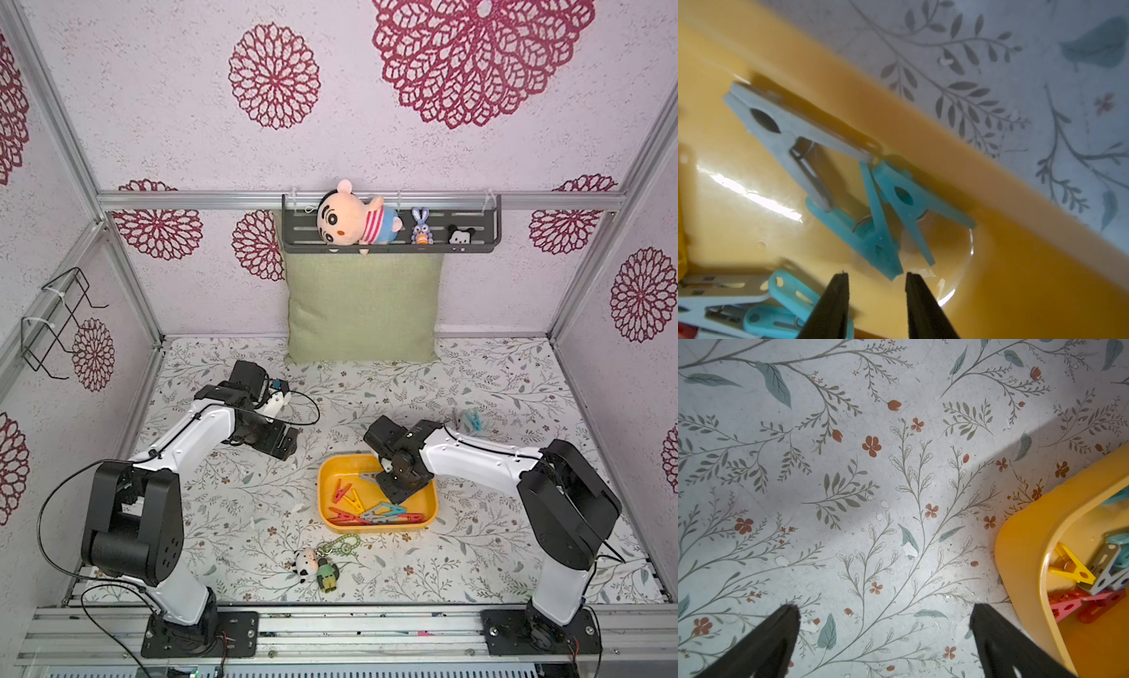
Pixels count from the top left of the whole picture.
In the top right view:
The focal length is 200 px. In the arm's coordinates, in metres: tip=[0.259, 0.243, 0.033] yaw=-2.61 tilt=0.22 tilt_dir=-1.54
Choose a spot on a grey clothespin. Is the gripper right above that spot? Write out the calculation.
Grey clothespin: pixel (783, 131)
Going straight down, the gripper lands at: (874, 263)
Gap right in the picture ≈ -0.035 m
Gap up in the picture ≈ 0.067 m
Picture right, in the arm's axes = (cos(yaw), sin(yaw)) = (cos(-2.61), sin(-2.61)) = (-0.862, -0.507)
Picture up, in the arm's axes = (-sin(yaw), cos(yaw)) = (0.507, -0.862)
Move = gap right × picture right + gap up × picture up = -0.035 × (-0.862, -0.507) + 0.067 × (0.507, -0.862) = (0.064, -0.040) m
Goal = tip + move = (0.259, 0.243) + (0.064, -0.040) = (0.323, 0.203) m
Length of the move = √(0.064² + (-0.040)²) = 0.075 m
Lined up (within 0.02 m)? 0.075 ≥ 0.02, so no
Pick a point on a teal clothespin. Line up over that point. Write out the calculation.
Teal clothespin: pixel (871, 241)
Going straight down, the gripper lands at: (874, 263)
Gap right in the picture ≈ -0.003 m
Gap up in the picture ≈ 0.021 m
Picture right, in the arm's axes = (cos(yaw), sin(yaw)) = (cos(-2.61), sin(-2.61)) = (-0.862, -0.507)
Picture up, in the arm's axes = (-sin(yaw), cos(yaw)) = (0.507, -0.862)
Move = gap right × picture right + gap up × picture up = -0.003 × (-0.862, -0.507) + 0.021 × (0.507, -0.862) = (0.013, -0.017) m
Goal = tip + move = (0.259, 0.243) + (0.013, -0.017) = (0.272, 0.226) m
Length of the move = √(0.013² + (-0.017)²) = 0.021 m
Lined up already (within 0.02 m)? 0.021 ≥ 0.02, so no
